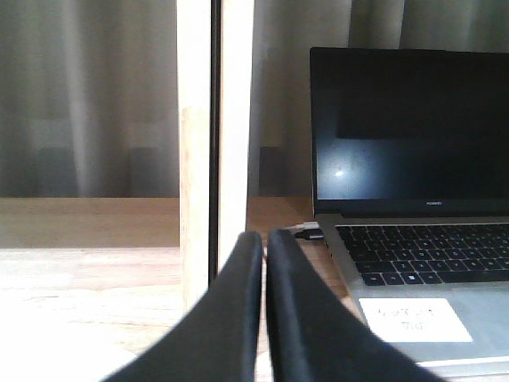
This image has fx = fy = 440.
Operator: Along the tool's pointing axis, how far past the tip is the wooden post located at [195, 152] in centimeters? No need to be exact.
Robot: 14 centimeters
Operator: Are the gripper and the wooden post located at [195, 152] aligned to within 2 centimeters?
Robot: Nope
